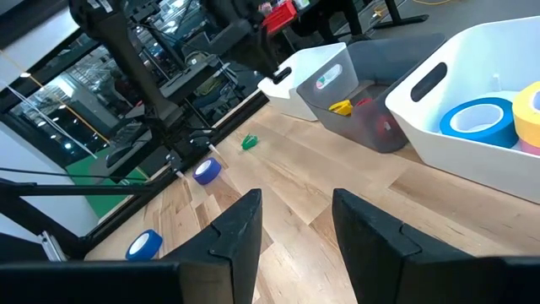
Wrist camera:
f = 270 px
Starting from the middle of the photo, should the arm slide right or left to avoid the blue tape roll at (478, 122)?
=> left
Viewing the camera frame through a mirror by mistake, on which side of the gripper would the yellow roll at (526, 106) seem to be, left or right?
=> left
